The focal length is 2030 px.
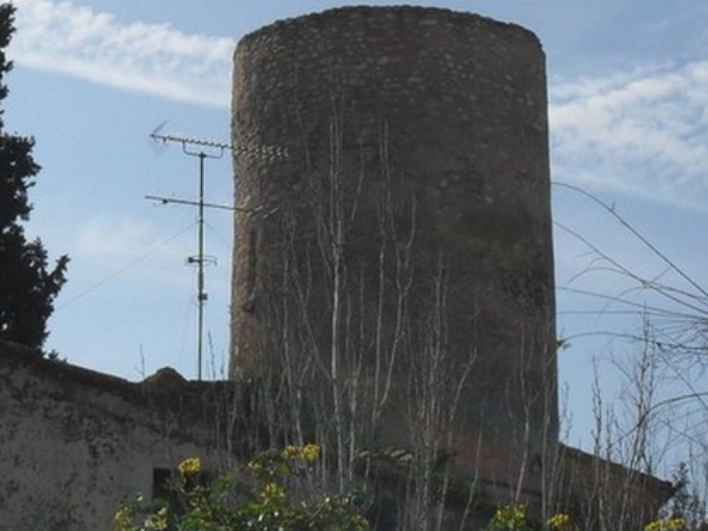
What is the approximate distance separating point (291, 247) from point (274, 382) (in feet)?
5.12

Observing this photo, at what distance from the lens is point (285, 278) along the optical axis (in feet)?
54.3

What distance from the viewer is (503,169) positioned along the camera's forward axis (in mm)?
17285

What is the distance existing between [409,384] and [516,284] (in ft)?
7.51

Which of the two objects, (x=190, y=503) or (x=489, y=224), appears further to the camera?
(x=489, y=224)

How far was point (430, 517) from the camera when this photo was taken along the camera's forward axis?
39.7ft

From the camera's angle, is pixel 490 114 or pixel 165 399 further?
pixel 490 114

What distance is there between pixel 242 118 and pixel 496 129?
2203mm

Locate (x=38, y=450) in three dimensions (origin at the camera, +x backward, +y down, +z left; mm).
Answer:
(-12073, 1097, 1873)

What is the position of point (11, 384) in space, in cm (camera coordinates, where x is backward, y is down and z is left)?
(-1213, 71, 204)

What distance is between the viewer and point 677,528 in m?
8.46

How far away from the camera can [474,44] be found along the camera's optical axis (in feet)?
57.4

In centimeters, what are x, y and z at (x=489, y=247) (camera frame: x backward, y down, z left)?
(-1697, -15, -113)

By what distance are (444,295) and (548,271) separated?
134 centimetres

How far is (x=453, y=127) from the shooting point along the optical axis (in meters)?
17.1

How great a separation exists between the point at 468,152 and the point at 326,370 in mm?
3351

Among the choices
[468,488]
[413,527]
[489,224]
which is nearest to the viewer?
[413,527]

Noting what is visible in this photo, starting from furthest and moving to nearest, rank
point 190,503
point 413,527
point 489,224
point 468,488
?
point 489,224
point 468,488
point 413,527
point 190,503

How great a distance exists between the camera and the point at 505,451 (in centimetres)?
1600

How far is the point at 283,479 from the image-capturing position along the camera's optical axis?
967 centimetres

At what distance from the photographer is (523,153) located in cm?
1752

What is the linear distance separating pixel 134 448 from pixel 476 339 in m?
4.70

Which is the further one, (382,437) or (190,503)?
(382,437)
